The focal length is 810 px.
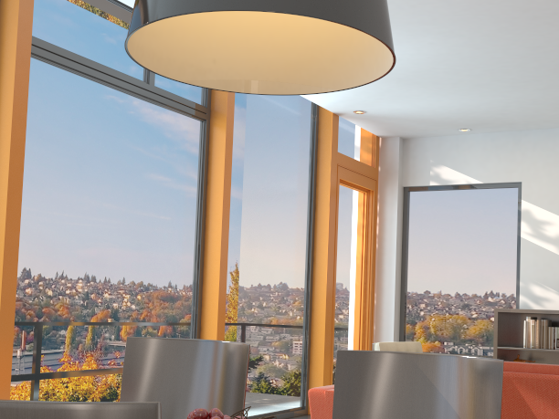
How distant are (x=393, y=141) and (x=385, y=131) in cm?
30

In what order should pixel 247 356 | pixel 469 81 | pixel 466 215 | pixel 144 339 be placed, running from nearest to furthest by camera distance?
pixel 247 356 → pixel 144 339 → pixel 469 81 → pixel 466 215

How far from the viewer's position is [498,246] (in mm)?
8998

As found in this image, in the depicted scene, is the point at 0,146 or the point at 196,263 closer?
the point at 0,146

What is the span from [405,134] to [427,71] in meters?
2.48

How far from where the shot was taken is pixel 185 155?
6627 mm

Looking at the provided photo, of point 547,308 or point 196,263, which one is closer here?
point 196,263

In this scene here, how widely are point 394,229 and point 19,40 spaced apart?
5492mm

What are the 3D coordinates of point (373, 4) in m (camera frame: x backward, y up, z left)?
(-1.59, 0.40, -0.18)

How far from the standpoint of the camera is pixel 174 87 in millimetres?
6521

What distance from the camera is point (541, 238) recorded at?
870 centimetres

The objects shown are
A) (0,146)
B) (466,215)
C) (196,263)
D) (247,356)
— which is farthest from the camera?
(466,215)

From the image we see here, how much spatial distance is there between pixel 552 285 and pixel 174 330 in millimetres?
4336

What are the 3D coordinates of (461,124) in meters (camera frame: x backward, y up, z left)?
(-8.81, 0.92, -1.98)

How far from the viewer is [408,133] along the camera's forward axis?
9.36 m

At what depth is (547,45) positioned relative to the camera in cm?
616

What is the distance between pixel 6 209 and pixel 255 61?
3.19 m

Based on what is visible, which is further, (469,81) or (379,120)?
(379,120)

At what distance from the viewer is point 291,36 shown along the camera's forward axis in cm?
200

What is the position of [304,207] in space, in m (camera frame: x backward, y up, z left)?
(-8.36, 0.02, -0.26)

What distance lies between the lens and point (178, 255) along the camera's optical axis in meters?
6.50

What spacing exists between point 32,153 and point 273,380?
3.53 metres

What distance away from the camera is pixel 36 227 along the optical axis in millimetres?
5227
